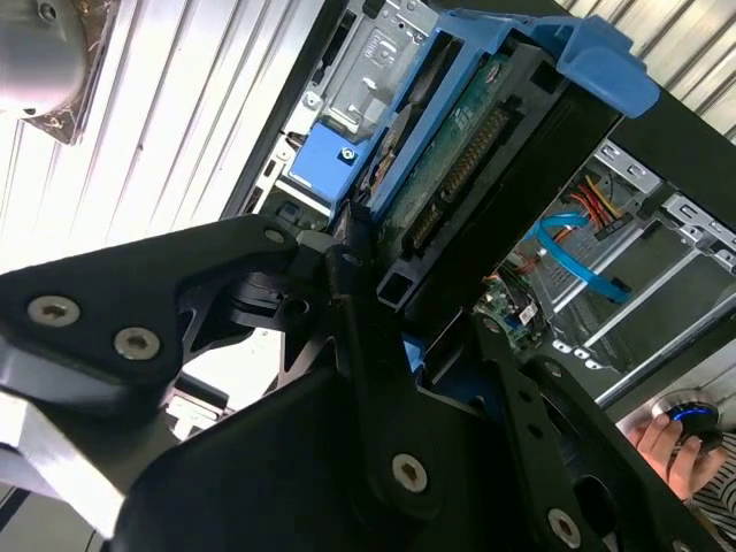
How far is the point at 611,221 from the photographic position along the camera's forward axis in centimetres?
28.7

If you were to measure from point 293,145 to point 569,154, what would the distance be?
0.217m

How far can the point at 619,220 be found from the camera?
281 mm

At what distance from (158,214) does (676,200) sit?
494mm

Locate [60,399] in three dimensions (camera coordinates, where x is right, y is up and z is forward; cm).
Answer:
(-4.2, -1.7, 6.3)

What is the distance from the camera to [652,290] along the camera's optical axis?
33.5cm

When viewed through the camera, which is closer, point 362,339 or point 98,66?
point 362,339

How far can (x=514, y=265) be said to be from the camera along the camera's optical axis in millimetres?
436

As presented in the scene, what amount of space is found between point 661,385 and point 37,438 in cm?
40.6

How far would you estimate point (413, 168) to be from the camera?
0.141 meters

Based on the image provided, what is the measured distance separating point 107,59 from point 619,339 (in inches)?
21.78

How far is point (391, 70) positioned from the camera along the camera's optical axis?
0.270m

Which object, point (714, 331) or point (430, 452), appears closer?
point (430, 452)

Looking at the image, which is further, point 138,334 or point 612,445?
point 612,445

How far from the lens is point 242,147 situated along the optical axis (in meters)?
0.297

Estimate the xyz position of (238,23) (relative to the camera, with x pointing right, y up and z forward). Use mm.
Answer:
(-116, 229, 413)

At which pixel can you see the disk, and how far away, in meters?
[461, 150], 0.111 meters

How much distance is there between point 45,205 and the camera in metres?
0.526
